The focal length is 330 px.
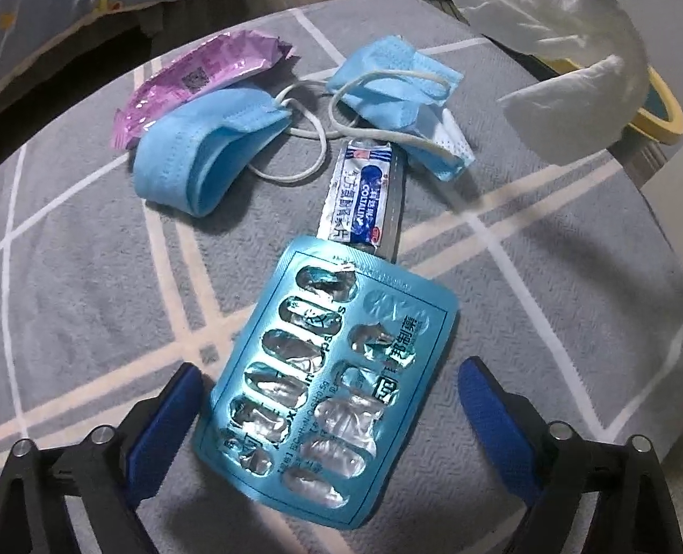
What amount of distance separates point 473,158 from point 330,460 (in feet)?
0.419

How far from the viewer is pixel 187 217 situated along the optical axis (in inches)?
5.52

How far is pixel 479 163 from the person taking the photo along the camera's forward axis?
151mm

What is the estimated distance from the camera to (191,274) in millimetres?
131

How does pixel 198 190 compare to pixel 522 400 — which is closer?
pixel 522 400

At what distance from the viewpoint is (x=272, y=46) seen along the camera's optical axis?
138mm

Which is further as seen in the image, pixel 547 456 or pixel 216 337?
pixel 216 337

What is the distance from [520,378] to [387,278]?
2.71 inches

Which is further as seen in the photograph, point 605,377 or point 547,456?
point 605,377

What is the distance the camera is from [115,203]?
5.59 inches

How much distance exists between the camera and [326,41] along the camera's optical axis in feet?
0.616

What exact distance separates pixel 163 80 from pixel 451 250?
179 millimetres

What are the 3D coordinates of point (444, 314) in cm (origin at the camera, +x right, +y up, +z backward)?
(3.7, -1.4, -11.6)

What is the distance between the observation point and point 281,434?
101 mm

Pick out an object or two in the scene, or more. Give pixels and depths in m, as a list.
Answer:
- empty teal blister pack [325,392]: 0.106 m
- grey checked cushion [62,262]: 0.130 m
- pink wrapper [202,75]: 0.147 m
- white-blue sachet [362,192]: 0.133 m

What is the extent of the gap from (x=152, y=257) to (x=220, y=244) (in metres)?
0.034

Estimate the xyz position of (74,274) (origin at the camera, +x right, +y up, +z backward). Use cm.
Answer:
(-13.5, 0.1, -12.8)

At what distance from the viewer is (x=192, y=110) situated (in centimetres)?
13.3
